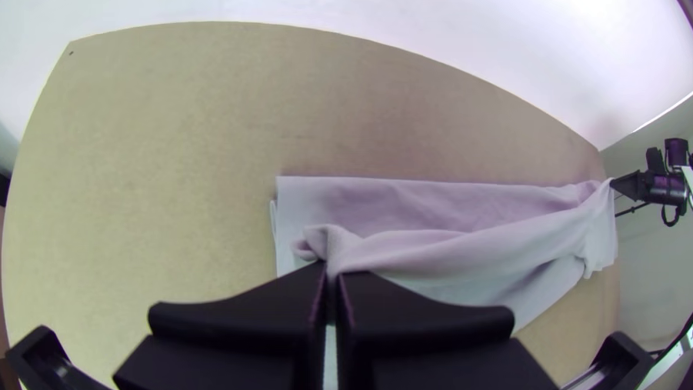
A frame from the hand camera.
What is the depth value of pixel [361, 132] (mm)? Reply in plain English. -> The camera is separated from pixel [361, 132] by 230 millimetres.
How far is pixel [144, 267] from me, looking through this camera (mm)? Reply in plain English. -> The distance between the lens and pixel [144, 267] is 143 millimetres.
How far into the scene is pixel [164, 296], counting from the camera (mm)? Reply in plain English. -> The range from the camera to pixel [164, 296] is 142 millimetres.
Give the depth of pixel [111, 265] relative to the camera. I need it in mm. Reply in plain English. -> From where the picture was taken, pixel [111, 265] is about 132 millimetres away.
